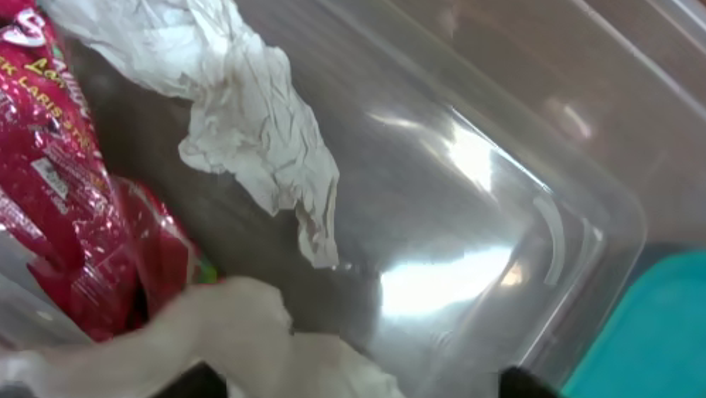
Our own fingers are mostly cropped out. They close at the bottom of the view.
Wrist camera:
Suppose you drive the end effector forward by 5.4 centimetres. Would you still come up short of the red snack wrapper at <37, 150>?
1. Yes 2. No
1. Yes
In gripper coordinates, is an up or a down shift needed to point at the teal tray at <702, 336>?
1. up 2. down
2. down
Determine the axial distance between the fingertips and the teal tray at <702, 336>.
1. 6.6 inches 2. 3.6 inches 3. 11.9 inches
2. 3.6 inches
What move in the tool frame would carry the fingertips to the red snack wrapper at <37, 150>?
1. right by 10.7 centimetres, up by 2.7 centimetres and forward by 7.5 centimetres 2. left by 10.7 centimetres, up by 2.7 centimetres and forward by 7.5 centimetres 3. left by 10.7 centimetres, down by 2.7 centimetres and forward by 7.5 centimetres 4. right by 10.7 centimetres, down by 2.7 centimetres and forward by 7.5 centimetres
2. left by 10.7 centimetres, up by 2.7 centimetres and forward by 7.5 centimetres
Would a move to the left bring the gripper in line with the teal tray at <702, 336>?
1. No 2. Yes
1. No
